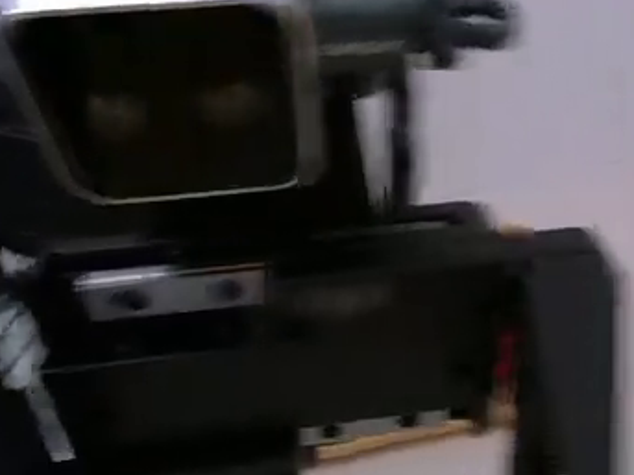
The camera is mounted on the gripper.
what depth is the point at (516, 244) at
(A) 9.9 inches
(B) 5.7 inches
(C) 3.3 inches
B
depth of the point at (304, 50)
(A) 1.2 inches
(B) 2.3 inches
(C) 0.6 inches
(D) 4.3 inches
D
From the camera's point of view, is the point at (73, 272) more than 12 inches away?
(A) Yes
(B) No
B
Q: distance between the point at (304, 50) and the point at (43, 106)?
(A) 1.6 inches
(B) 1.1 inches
A
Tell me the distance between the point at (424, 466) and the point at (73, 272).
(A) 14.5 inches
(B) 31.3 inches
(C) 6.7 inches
A
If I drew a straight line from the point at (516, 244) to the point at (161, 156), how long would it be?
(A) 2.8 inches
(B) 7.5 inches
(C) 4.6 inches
A
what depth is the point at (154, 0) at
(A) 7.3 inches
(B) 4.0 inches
B
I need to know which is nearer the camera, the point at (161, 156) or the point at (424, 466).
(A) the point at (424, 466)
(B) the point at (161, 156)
B
